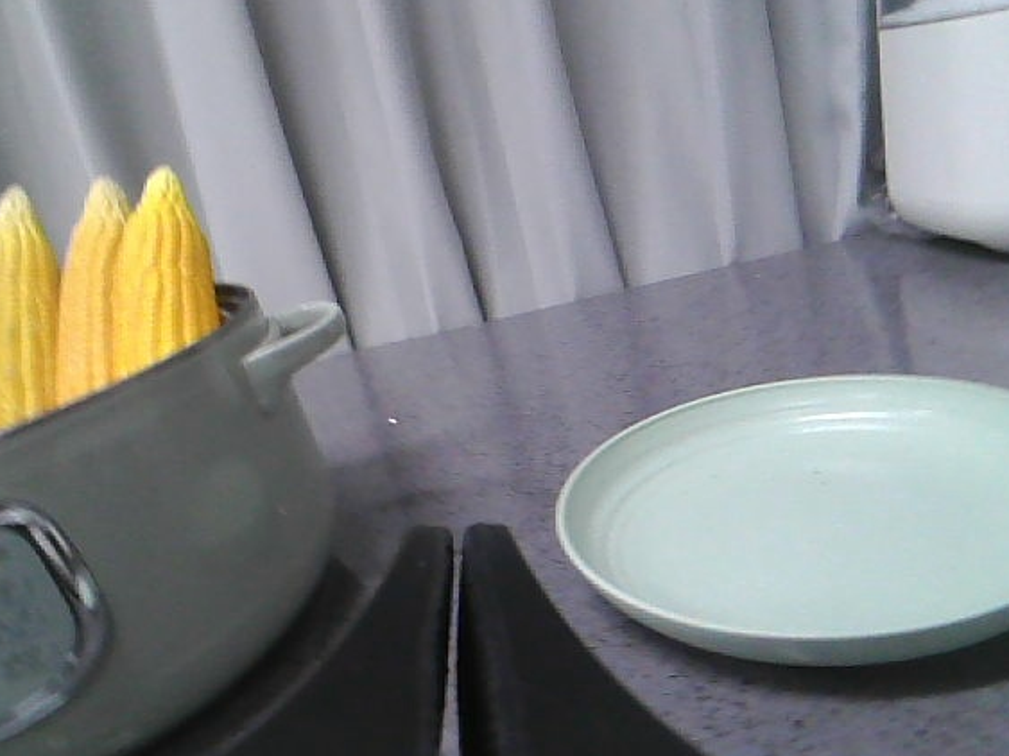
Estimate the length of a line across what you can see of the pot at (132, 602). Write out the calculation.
Actual size ≈ 12.1 cm
Opposite edges: (34, 422), (191, 709)
Size in pixels = √((191 − 34)² + (709 − 422)²) = 327 px
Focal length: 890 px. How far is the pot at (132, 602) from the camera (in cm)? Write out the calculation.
Distance = focal length × actual size / size in pixels = 890 × 12.1 / 327 = 32.9 cm
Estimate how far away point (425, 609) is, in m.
0.09
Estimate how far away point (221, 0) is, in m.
0.72
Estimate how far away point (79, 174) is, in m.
0.78
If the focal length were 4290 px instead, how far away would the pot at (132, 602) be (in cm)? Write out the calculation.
Distance = focal length × actual size / size in pixels = 4290 × 12.1 / 327 = 158.7 cm
